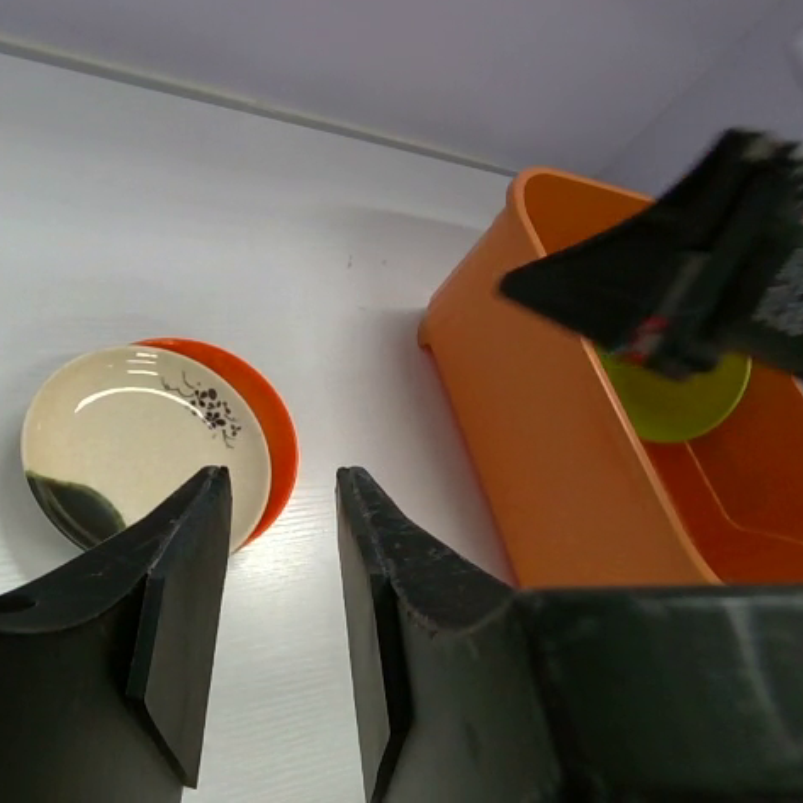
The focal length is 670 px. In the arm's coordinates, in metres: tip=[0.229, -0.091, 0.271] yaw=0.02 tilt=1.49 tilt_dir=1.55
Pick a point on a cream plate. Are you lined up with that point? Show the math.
Cream plate: pixel (123, 425)
Going straight down, the gripper lands at: (77, 684)
Offset right in the image ~ -0.001 m
Offset up in the image ~ 0.150 m
Image right, in the arm's axes = (cos(yaw), sin(yaw)) = (cos(0.02), sin(0.02)) = (1.000, 0.020)
Image up, in the arm's axes = (-sin(yaw), cos(yaw)) = (-0.020, 1.000)
Move = offset right * image right + offset up * image up = -0.001 * (1.000, 0.020) + 0.150 * (-0.020, 1.000) = (-0.004, 0.150) m
Target = tip + move = (0.229, -0.091) + (-0.004, 0.150) = (0.225, 0.059) m
Length of the move = sqrt((-0.004)**2 + 0.150**2) = 0.150 m
Lined up (within 0.02 m)? 0.150 >= 0.02, so no
